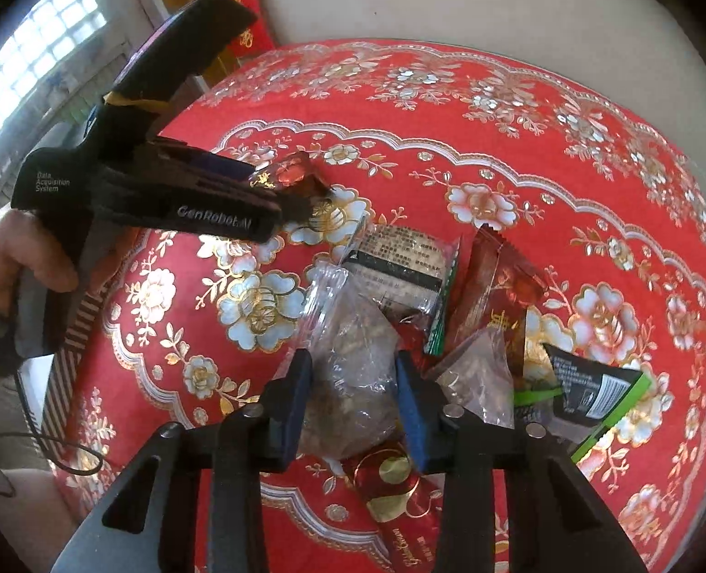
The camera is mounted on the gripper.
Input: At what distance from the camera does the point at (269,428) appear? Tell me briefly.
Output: The camera is separated from the point at (269,428) by 7.1 centimeters.
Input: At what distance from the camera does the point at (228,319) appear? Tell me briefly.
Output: The camera is separated from the point at (228,319) by 16.7 centimeters.
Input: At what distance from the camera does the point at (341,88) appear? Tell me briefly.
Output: The camera is separated from the point at (341,88) by 27.1 centimeters.
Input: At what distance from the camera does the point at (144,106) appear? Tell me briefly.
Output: The camera is separated from the point at (144,106) by 6.6 centimeters.
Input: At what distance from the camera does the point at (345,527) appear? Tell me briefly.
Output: The camera is separated from the point at (345,527) by 10.5 centimeters.
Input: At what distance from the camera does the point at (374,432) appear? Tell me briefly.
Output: The camera is separated from the point at (374,432) by 10.6 centimeters.
